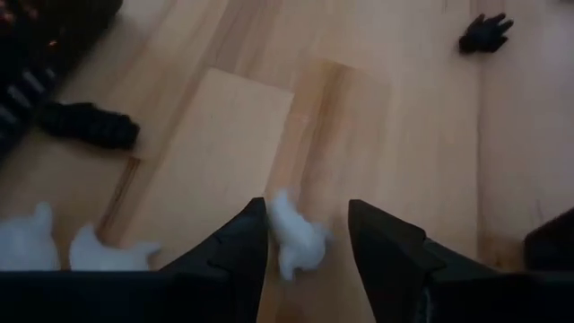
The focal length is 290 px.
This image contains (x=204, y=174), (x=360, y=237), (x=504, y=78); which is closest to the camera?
(x=360, y=237)

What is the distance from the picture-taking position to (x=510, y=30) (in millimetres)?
177

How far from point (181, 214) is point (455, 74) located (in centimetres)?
15.5

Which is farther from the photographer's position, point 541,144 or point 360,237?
point 541,144

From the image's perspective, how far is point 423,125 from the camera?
14.1cm

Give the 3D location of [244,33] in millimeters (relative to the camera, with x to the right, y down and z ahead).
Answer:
(-22, -65, 144)

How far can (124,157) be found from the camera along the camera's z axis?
11.3 cm

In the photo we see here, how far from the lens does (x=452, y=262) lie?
6.1 centimetres

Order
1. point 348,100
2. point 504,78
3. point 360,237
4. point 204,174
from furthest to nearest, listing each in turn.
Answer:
point 504,78 > point 348,100 > point 204,174 > point 360,237

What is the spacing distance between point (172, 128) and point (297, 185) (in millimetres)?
57

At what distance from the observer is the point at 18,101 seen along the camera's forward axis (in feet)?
0.322

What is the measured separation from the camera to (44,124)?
0.105 meters

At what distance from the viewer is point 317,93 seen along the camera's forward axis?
0.138 metres

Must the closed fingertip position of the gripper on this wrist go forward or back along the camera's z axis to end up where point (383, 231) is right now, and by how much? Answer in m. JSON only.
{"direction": "back", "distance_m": 0.031}

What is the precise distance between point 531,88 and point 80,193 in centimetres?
22.7

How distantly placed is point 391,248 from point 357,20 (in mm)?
133

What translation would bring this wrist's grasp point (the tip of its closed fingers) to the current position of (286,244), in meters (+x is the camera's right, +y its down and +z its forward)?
(-0.011, 0.011, -0.003)

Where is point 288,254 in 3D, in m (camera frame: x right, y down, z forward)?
(0.000, 0.033, 0.105)

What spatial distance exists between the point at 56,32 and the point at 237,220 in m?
0.097

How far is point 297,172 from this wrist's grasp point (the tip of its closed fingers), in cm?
2.1

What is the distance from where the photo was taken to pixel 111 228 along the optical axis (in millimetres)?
103

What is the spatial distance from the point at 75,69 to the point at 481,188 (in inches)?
7.39

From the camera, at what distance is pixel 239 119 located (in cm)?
12.7

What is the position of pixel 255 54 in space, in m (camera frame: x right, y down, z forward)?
(-0.016, -0.053, 0.141)

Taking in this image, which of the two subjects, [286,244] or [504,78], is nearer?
[286,244]

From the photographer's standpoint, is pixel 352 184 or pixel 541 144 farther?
pixel 541 144

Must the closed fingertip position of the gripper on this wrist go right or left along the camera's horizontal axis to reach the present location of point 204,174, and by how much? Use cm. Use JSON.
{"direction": "left", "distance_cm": 4.4}
